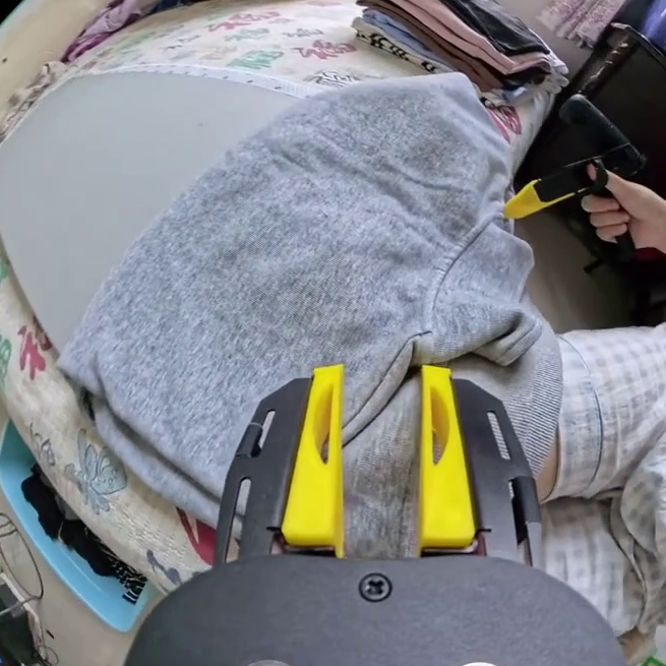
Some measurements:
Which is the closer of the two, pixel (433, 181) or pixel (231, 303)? pixel (231, 303)
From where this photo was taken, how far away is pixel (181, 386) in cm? 21.3
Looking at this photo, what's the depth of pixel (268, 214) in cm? 25.4
